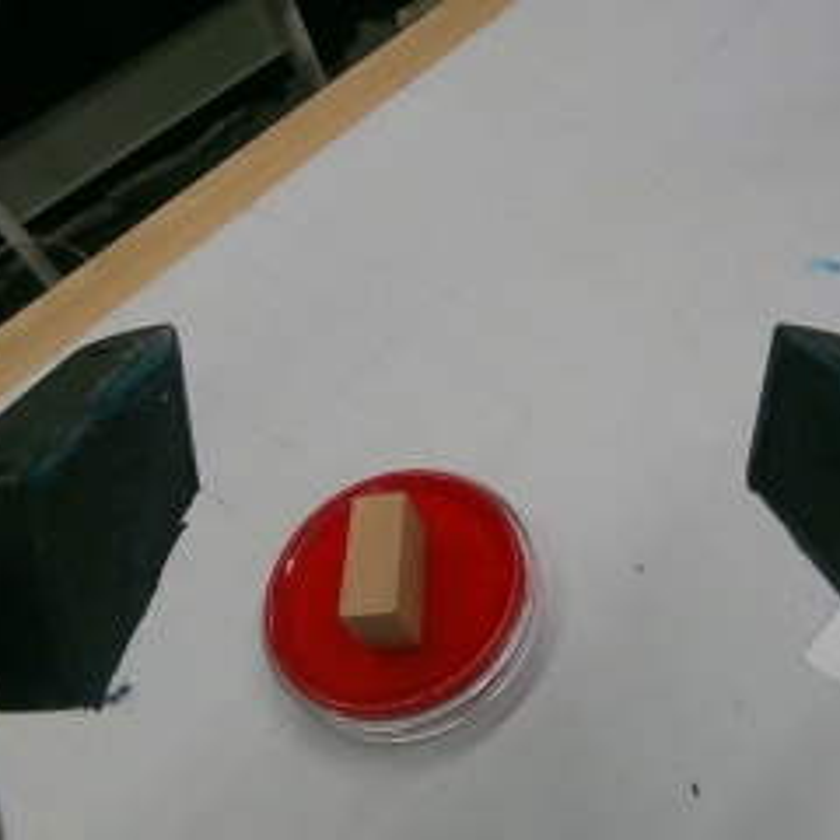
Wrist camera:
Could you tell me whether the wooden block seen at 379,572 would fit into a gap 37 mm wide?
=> yep
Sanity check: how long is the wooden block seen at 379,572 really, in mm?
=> 40 mm
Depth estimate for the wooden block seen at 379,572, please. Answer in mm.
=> 190 mm
